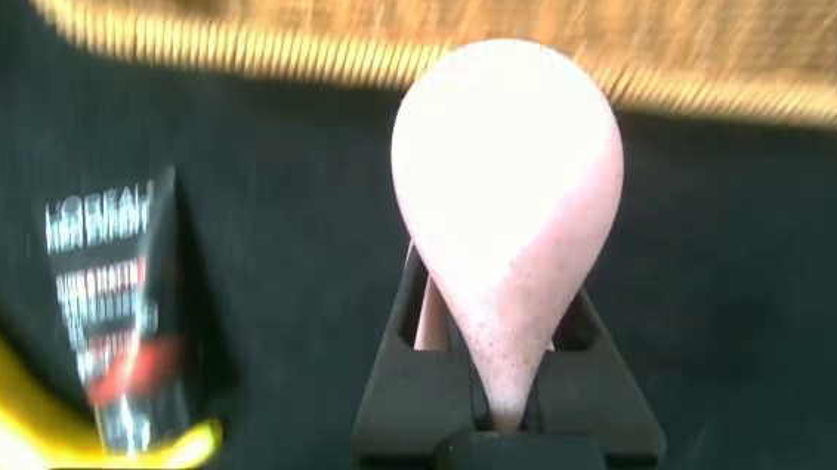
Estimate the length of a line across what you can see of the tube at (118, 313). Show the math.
Actual size ≈ 5.3 cm
Edge pixels: (63, 317), (179, 309)
Size in the image = √((179 − 63)² + (317 − 309)²) = 116 px
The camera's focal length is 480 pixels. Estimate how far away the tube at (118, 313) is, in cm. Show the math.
Depth = focal length × actual size ÷ size in the image = 480 × 5.3 ÷ 116 = 21.9 cm
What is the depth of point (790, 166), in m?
0.224
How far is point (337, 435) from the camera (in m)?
0.271
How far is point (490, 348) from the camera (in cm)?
7.9
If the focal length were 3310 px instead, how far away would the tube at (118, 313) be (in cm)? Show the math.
Depth = focal length × actual size ÷ size in the image = 3310 × 5.3 ÷ 116 = 151.2 cm
